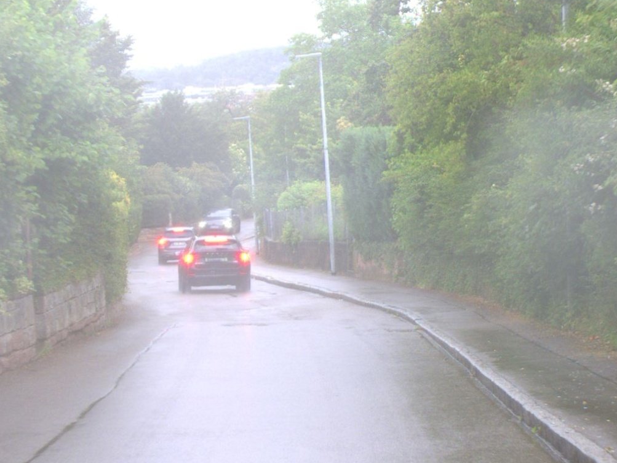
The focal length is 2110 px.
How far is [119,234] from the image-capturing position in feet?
110

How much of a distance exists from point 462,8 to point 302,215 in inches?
1573

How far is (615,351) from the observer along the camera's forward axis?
975 inches

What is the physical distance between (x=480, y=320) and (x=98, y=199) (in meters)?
6.67

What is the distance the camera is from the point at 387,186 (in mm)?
49196

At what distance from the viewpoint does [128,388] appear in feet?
74.3

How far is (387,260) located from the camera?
52417mm

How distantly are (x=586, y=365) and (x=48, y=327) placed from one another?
21.0 ft

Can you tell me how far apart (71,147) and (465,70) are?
10844mm

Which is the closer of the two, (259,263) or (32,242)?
(32,242)

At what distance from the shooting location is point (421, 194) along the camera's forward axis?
4256 centimetres

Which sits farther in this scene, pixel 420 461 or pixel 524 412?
pixel 524 412

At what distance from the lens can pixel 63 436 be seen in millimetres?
17190

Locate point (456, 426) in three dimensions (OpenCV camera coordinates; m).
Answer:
(1.27, 1.67, 18.14)

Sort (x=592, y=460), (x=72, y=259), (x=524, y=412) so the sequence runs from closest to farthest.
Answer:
(x=592, y=460), (x=524, y=412), (x=72, y=259)

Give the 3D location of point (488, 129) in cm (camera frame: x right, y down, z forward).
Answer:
(311, -176, 3651)

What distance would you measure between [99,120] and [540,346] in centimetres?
658

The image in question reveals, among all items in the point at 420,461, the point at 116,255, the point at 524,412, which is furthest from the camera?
the point at 116,255

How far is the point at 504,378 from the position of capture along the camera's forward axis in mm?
22071

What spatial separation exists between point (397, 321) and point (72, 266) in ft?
36.2

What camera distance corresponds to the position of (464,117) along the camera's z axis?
35.8 m

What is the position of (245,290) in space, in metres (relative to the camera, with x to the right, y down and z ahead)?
(-1.60, 1.51, 53.83)

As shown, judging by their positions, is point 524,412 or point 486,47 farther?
point 486,47
